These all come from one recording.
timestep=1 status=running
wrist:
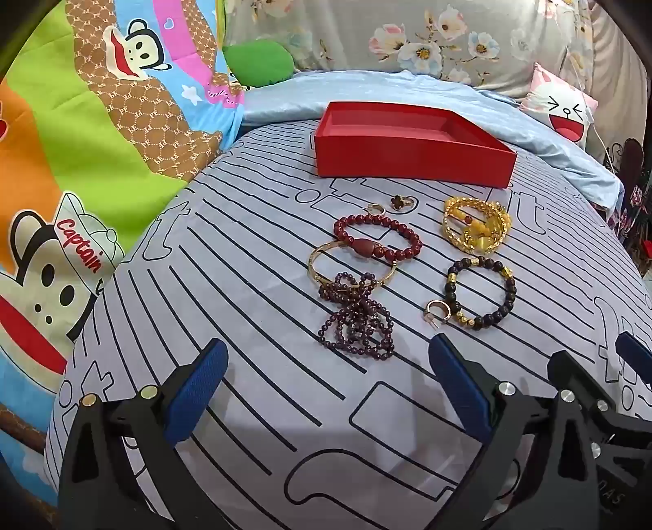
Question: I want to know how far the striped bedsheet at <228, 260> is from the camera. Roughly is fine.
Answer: Around 0.19 metres.

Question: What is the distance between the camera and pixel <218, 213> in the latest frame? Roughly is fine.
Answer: 0.23 metres, roughly.

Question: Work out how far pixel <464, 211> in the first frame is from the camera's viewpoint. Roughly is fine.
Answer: Roughly 0.22 metres.

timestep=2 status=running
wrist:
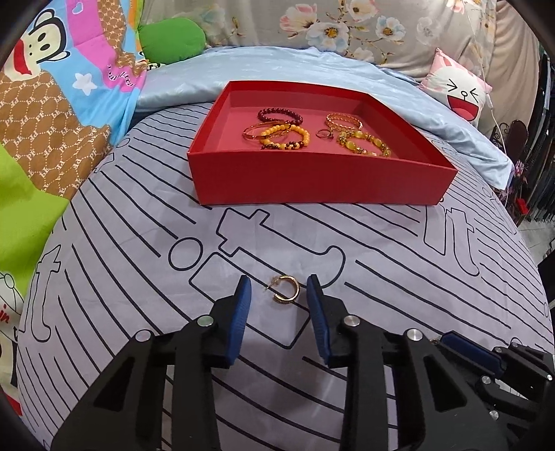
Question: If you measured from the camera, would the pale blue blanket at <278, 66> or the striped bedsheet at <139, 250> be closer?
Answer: It's the striped bedsheet.

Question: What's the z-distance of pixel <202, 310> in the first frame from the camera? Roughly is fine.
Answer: It's roughly 0.16 metres from the lens.

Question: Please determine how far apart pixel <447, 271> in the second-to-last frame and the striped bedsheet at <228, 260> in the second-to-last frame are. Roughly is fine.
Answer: About 0.17 metres.

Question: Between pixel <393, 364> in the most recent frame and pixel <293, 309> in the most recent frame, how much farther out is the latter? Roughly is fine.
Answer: 0.06 metres.

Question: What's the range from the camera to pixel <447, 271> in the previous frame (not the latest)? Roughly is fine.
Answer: I'd say 0.17 metres.

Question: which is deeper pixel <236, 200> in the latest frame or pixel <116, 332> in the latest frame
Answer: I'd go with pixel <236, 200> in the latest frame.

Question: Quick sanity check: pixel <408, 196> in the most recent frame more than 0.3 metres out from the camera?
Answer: No.

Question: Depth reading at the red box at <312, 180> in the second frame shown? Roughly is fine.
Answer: It's about 0.15 metres away.

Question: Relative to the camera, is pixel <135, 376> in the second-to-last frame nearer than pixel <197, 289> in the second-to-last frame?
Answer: Yes.

